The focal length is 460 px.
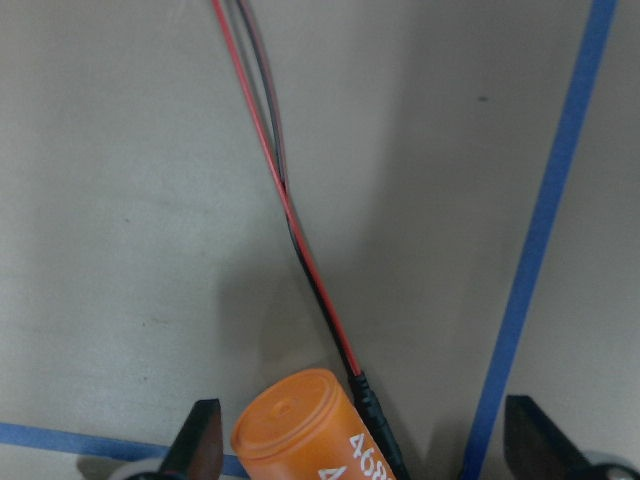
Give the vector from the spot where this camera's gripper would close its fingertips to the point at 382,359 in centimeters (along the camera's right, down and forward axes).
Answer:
(1.3, -0.7, 4.0)

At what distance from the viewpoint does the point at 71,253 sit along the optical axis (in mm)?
183

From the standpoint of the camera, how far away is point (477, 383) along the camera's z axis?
0.674ft

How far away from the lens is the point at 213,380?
0.20 metres

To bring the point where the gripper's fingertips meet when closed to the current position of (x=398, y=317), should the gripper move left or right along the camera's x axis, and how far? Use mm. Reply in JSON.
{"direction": "right", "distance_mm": 20}

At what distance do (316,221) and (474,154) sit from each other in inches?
2.69

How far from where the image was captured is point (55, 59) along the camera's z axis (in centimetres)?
16.8

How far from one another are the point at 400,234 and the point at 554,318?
79mm

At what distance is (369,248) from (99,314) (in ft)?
0.37

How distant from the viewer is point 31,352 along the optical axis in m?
0.19

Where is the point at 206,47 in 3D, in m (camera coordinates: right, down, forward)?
(-0.043, -0.072, 0.170)

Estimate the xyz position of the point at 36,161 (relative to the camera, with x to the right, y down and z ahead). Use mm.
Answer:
(-108, -30, 175)

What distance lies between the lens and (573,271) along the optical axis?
0.20m

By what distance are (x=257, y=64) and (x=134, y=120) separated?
0.05 metres

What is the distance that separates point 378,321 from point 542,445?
0.09 metres

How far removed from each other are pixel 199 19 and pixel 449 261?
5.29 inches

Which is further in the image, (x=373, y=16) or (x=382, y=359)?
(x=382, y=359)

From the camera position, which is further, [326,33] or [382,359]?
[382,359]

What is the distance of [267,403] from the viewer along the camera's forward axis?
0.18 metres

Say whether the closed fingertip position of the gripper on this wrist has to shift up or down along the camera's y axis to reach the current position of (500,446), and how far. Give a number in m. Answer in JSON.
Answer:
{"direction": "down", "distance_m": 0.037}

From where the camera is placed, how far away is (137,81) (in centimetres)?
17.1

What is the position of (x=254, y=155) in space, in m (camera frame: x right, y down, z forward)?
(-0.026, -0.033, 0.180)

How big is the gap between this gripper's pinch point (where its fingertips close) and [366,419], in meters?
0.04

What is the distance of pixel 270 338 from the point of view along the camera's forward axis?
0.20m

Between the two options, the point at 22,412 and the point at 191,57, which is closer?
the point at 191,57
